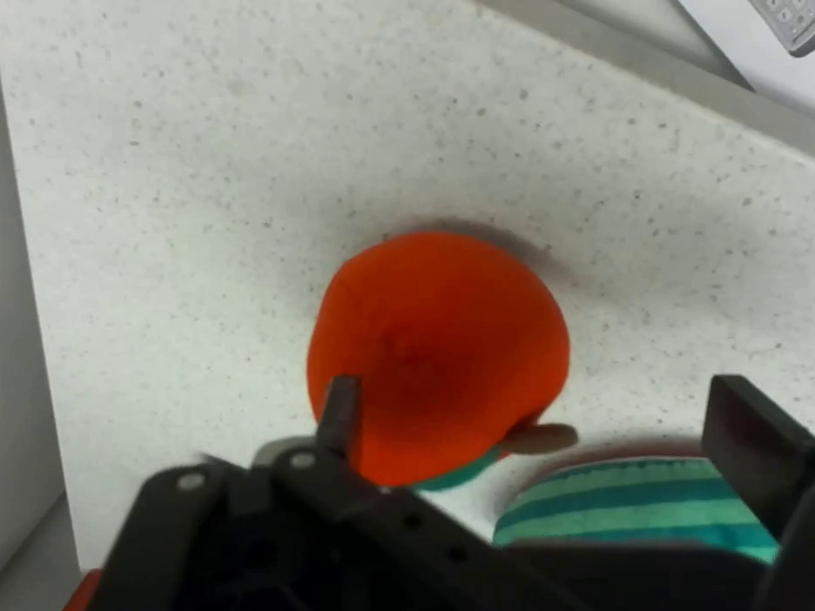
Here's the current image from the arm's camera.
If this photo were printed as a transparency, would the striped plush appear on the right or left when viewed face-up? right
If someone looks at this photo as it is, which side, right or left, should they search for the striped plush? right
